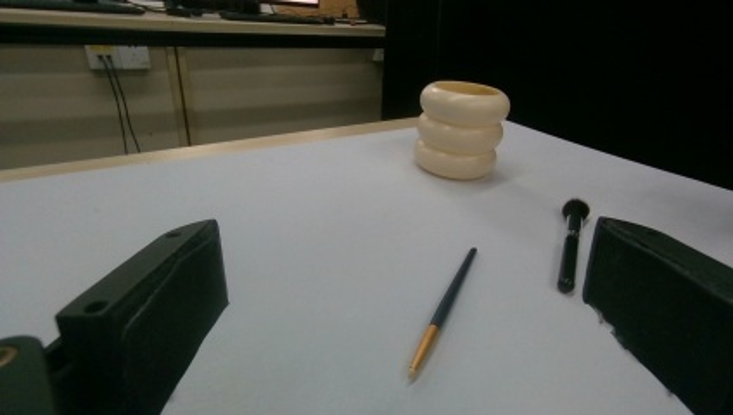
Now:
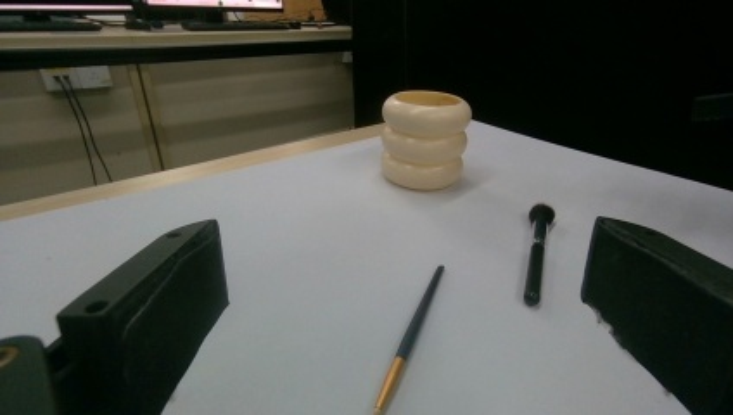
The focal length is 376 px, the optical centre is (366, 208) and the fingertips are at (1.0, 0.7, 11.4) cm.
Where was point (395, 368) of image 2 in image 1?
[430, 334]
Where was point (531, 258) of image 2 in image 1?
[565, 249]
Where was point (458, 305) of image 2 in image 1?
[491, 286]
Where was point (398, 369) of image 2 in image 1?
[432, 335]
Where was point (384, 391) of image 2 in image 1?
[419, 354]
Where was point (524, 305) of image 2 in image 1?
[558, 291]
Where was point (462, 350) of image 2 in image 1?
[495, 326]
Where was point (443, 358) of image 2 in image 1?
[476, 332]
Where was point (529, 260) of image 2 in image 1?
[563, 250]
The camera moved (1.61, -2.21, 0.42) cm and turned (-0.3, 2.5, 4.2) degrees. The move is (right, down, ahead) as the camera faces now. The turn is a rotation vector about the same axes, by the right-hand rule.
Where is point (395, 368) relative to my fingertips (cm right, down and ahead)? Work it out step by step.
Same point in image 1: (430, 334)
Lens distortion: small
Corrected for the turn = (430, 334) rotated by (0.3, -2.5, -4.2) degrees = (422, 327)
Shift in y = 327 - 368 = -41 px
Pixels from centre = 327 - 208 = 119 px
Depth = (focal length × move down - pixels from centre × move ahead) / shift = (376 × (-2.21) - 119 × 0.42) / (-41) = (-830.96 - 49.98) / (-41) = -880.94 / (-41) = 21.5 cm
Right of the camera = (x - centre x) × depth / focal length = (395 - 366) × 21.5 / 376 = 1.7 cm
Down from the camera = (y - centre y) × depth / focal length = (368 - 208) × 21.5 / 376 = 9.1 cm
Offset = (right, down, depth) - fingertips = (1.7, 9.1, 21.5) - (1.0, 0.7, 11.4) = (0.7, 8.4, 10.1) cm
Between the fingers? no
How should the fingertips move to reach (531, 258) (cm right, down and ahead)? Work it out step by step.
Same point in image 1: (565, 249)
Lens distortion: small
Corrected for the turn = (565, 249) rotated by (0.3, -2.5, -4.2) degrees = (547, 232)
Shift in y = 232 - 258 = -26 px
Pixels from centre = 232 - 208 = 24 px
Depth = (focal length × move down - pixels from centre × move ahead) / shift = (376 × (-2.21) - 24 × 0.42) / (-26) = (-830.96 - 10.08) / (-26) = -841.04 / (-26) = 32.3 cm
Right of the camera = (x - centre x) × depth / focal length = (531 - 366) × 32.3 / 376 = 14.2 cm
Down from the camera = (y - centre y) × depth / focal length = (258 - 208) × 32.3 / 376 = 4.3 cm
Offset = (right, down, depth) - fingertips = (14.2, 4.3, 32.3) - (1.0, 0.7, 11.4) = (13.2, 3.6, 20.9) cm
Between the fingers? no
